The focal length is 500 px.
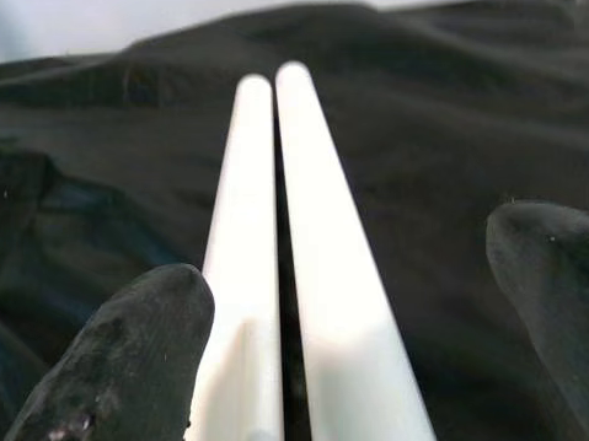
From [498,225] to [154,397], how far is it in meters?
0.071

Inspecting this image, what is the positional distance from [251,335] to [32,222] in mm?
173

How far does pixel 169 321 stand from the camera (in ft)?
0.267

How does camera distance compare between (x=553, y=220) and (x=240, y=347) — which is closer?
(x=553, y=220)

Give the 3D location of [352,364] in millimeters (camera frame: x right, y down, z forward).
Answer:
(17, 43, 150)

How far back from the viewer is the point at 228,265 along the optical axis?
18.5 cm

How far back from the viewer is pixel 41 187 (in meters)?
0.291

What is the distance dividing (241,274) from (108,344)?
11.2 centimetres

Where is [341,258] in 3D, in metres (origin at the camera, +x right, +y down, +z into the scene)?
(0.017, 0.014, 0.180)

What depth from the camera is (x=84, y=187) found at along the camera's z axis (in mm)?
284

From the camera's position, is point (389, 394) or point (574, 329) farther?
point (389, 394)

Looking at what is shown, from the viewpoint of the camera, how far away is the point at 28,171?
30.3 centimetres

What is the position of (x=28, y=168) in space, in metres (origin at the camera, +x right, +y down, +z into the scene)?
(-0.163, -0.032, 0.304)

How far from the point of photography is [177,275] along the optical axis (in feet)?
0.308

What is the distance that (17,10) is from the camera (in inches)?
17.16

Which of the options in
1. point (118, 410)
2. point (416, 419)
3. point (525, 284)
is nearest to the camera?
point (118, 410)

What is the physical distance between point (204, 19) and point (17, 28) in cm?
17.4

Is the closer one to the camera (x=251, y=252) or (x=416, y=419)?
(x=416, y=419)

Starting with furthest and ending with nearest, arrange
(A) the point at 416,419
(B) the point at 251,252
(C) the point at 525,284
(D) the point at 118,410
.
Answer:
(B) the point at 251,252, (A) the point at 416,419, (C) the point at 525,284, (D) the point at 118,410

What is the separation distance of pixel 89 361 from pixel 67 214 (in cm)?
22.9

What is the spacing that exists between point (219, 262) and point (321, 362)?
0.186 ft

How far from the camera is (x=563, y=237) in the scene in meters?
0.078

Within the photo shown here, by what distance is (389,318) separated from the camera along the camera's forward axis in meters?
0.169
